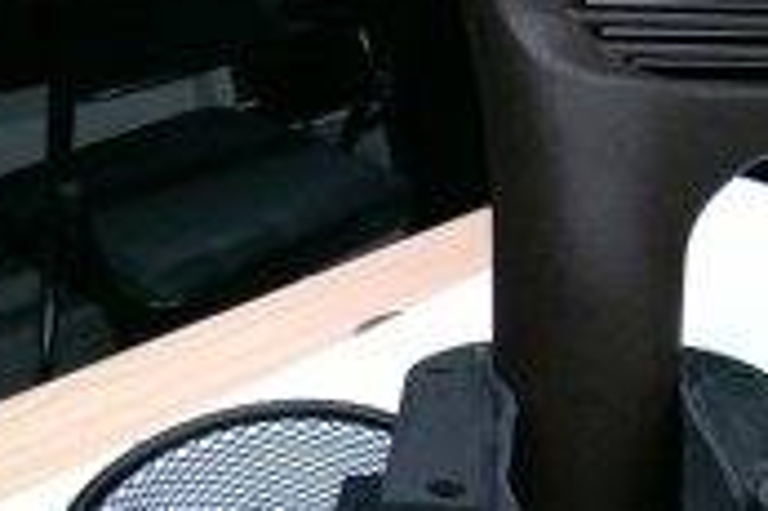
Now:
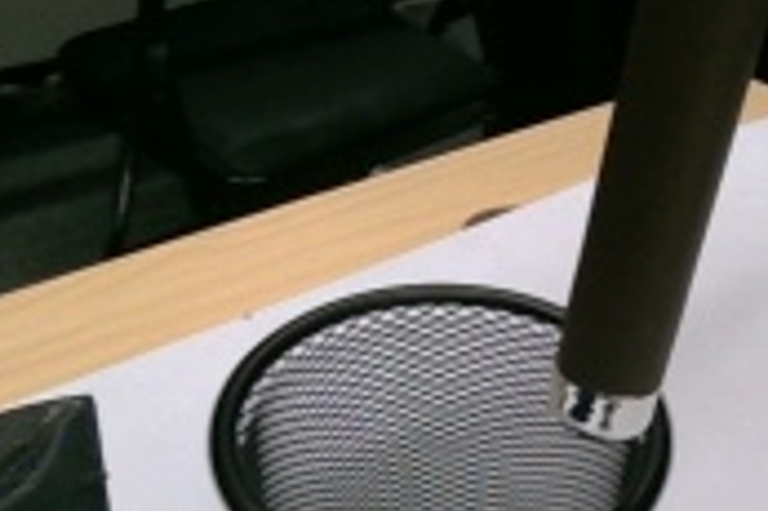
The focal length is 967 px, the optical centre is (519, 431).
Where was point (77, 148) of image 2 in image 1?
[7, 285]
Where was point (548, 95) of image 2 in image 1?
[452, 198]
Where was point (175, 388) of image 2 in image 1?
out of view
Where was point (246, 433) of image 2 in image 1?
out of view
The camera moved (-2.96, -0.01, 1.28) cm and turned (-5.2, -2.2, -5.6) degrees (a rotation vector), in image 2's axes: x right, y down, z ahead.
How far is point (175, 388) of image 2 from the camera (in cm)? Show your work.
Match in image 1: out of view, so can't triangulate
Depth by eye ≈ 33.9 cm
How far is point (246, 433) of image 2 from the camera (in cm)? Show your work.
Match in image 1: out of view, so can't triangulate
Depth by eye ≈ 19.3 cm
